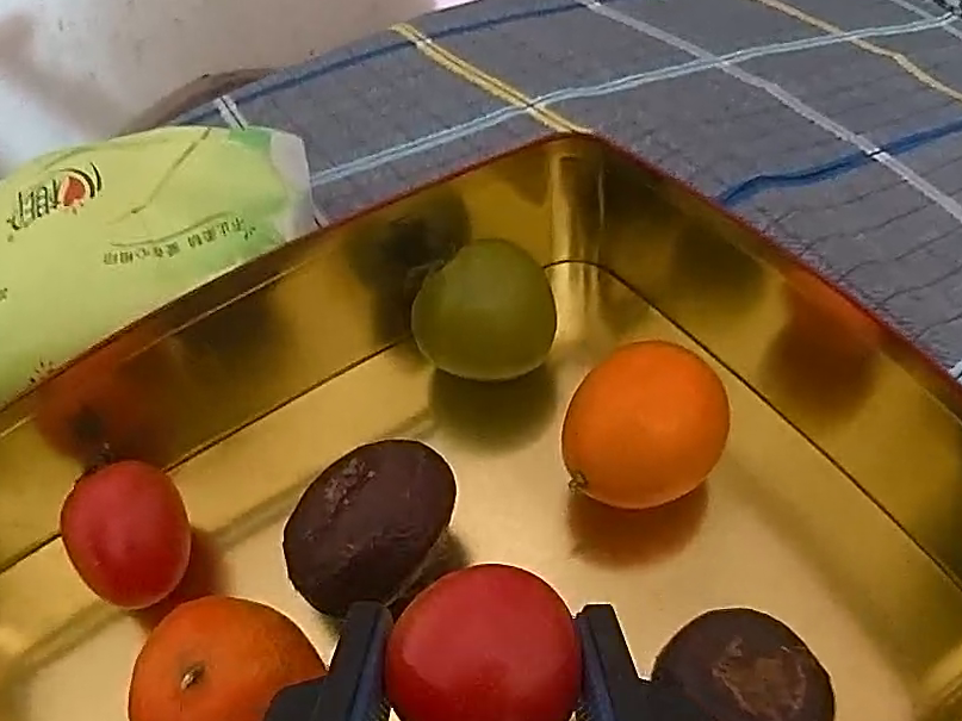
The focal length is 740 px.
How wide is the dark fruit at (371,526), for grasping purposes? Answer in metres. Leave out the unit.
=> 0.041
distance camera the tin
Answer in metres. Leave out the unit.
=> 0.141
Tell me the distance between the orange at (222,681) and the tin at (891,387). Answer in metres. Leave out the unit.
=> 0.147
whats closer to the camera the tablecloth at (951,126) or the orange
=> orange
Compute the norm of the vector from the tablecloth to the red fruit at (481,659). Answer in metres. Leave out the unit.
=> 0.339
